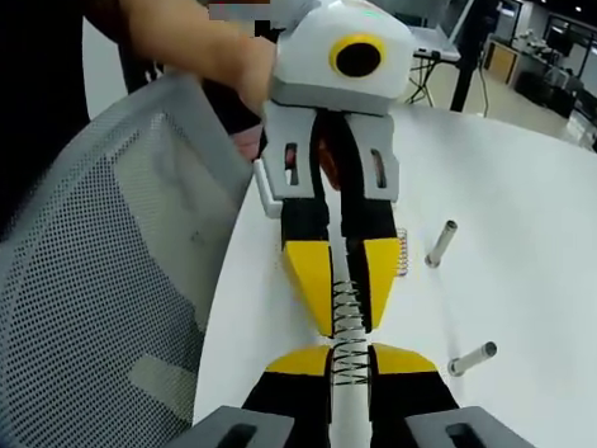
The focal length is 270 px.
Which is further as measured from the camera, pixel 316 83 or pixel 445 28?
pixel 445 28

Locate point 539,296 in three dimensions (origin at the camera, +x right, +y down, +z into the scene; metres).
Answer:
(0.262, 0.081, 0.200)

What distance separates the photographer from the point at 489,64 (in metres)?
3.45

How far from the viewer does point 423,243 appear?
0.27 meters

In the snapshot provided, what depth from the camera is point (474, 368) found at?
0.554 feet

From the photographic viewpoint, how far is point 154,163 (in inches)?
9.35

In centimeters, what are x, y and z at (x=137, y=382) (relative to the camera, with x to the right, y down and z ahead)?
(-14.9, 13.4, 17.5)

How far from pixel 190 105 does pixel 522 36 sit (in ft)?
19.44

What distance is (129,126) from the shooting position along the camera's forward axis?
8.23 inches

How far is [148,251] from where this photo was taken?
22.3cm

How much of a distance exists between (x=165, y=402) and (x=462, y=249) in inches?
13.57

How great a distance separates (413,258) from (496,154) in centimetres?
32.6

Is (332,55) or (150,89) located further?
(150,89)

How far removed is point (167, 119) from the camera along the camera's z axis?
249 millimetres

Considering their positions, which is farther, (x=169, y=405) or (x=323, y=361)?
(x=169, y=405)

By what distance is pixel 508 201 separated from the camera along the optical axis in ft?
1.00

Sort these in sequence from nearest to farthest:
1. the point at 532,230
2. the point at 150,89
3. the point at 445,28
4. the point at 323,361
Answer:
the point at 323,361 < the point at 150,89 < the point at 532,230 < the point at 445,28

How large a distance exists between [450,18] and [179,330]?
0.68 meters

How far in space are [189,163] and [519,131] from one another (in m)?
0.70

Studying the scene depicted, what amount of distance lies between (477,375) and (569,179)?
50.7 centimetres

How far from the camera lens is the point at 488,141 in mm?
419

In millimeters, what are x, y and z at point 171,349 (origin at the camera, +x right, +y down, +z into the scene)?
(-125, 115, 215)

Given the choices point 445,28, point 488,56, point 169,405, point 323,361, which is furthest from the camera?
point 488,56
